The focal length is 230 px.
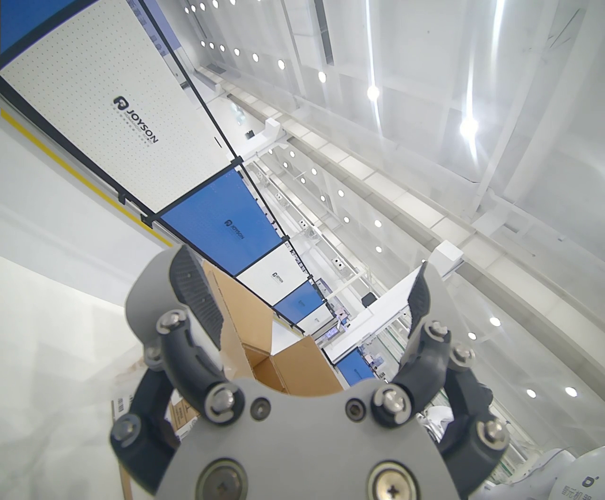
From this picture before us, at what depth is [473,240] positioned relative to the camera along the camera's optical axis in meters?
7.481

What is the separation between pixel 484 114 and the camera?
5.577m

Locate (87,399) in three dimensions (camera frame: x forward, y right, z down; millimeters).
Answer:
(288, -310, 208)

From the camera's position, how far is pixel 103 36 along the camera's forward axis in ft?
4.299

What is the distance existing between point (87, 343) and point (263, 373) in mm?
343

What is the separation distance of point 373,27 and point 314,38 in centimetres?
256.3

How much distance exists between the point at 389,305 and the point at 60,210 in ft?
25.178

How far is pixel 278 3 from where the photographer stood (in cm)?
759.3

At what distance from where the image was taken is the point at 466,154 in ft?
22.056

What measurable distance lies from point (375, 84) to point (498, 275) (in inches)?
286.66

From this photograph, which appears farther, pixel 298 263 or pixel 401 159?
pixel 401 159

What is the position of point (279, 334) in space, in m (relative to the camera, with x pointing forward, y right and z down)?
(4.112, -0.546, 1.538)

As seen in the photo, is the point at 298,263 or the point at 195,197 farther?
the point at 298,263

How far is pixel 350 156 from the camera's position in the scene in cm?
1009.2

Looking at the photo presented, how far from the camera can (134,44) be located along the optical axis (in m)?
1.425

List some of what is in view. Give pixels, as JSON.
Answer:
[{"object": "white label", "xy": [186, 429]}]

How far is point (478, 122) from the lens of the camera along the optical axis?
19.100ft

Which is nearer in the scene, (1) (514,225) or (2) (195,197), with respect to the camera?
(2) (195,197)
